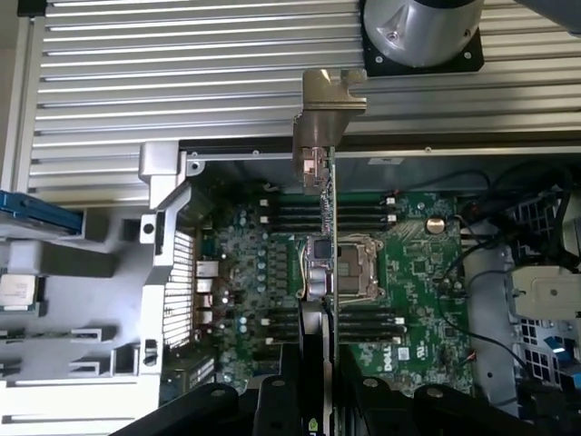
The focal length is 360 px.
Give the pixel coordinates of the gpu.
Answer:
[329,235]

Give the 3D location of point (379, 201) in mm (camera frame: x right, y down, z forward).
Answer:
(106, -25, 426)

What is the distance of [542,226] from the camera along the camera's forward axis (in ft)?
1.201

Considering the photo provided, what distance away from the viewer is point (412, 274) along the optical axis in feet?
1.355

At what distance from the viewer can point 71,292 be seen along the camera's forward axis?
43.6 cm

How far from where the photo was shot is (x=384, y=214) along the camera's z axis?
42.2 centimetres

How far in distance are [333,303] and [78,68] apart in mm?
544

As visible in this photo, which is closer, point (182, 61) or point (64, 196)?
point (64, 196)

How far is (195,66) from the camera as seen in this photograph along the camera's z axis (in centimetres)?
49.7

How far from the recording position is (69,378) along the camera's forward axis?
0.419m

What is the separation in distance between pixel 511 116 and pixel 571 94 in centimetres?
8.4

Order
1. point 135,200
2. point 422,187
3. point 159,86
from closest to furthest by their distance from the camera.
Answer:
1. point 422,187
2. point 135,200
3. point 159,86

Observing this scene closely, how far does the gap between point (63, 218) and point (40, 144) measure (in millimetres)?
170

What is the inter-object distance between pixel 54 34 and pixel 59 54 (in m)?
0.031

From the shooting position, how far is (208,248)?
0.420m

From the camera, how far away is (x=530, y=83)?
47.2cm

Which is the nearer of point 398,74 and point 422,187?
point 422,187

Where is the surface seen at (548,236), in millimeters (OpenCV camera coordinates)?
(257, 14, 351)
